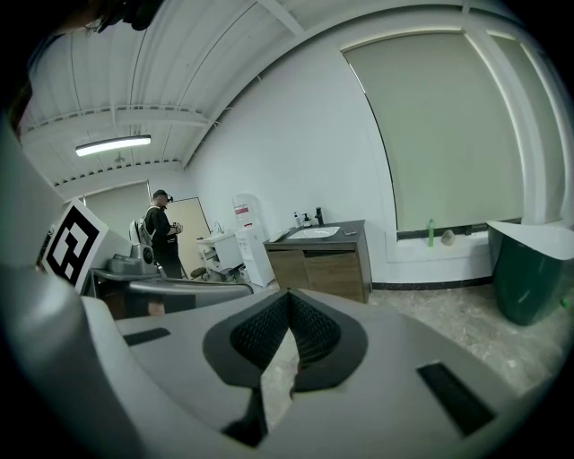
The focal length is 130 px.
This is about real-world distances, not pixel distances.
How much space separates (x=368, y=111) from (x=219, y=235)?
8.975ft

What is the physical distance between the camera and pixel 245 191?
1941mm

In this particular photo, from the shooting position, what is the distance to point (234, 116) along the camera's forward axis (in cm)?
166.4

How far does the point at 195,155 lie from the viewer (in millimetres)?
2682

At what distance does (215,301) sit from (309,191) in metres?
1.370

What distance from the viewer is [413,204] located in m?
0.964

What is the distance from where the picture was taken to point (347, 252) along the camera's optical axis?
81.9 cm

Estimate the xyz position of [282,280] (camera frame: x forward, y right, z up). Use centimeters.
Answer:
(124.3, -6.4, -51.4)

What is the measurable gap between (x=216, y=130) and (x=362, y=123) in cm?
238.9

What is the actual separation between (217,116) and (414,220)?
305.7 centimetres

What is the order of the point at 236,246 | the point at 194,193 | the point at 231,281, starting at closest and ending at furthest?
the point at 231,281, the point at 236,246, the point at 194,193

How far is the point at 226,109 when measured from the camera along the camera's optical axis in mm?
1727

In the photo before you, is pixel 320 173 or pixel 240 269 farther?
pixel 240 269

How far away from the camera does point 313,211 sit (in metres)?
1.411

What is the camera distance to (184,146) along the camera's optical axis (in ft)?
8.015

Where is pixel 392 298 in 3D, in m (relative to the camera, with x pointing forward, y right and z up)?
(1.032, 0.986, -0.691)

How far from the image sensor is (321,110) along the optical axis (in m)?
1.047

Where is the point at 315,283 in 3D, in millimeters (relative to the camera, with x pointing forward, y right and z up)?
(987, 196, -441)

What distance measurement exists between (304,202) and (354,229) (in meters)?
0.644

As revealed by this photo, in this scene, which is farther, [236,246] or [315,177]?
[236,246]

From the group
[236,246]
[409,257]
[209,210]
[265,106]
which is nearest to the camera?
[409,257]

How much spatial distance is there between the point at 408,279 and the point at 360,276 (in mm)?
718
